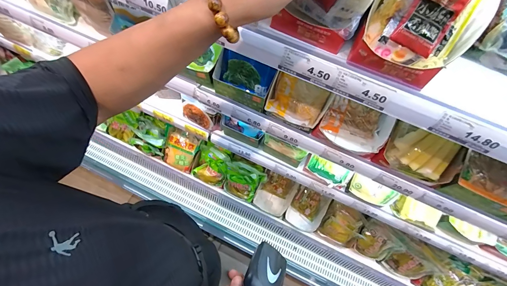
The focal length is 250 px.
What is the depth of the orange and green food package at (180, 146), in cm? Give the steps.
Edges: (186, 132), (172, 167)
Real size ≈ 16.6 cm
Size in pixels = √((186 - 172)² + (167 - 132)²) = 38 px
Distance from the camera = focal length × real size / size in pixels = 250 × 16.6 / 38 = 109.2 cm
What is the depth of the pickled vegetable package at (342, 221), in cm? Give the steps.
Edges: (323, 217), (359, 235)
Real size ≈ 16.0 cm
Size in pixels = √((359 - 323)² + (235 - 217)²) = 40 px
Distance from the camera = focal length × real size / size in pixels = 250 × 16.0 / 40 = 100.0 cm
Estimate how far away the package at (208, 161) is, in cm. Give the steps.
Edges: (218, 147), (205, 182)
Real size ≈ 16.5 cm
Size in pixels = √((218 - 205)² + (182 - 147)²) = 37 px
Distance from the camera = focal length × real size / size in pixels = 250 × 16.5 / 37 = 111.5 cm
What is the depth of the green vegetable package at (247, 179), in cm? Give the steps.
Edges: (227, 162), (263, 180)
Real size ≈ 16.9 cm
Size in pixels = √((263 - 227)² + (180 - 162)²) = 40 px
Distance from the camera = focal length × real size / size in pixels = 250 × 16.9 / 40 = 105.6 cm
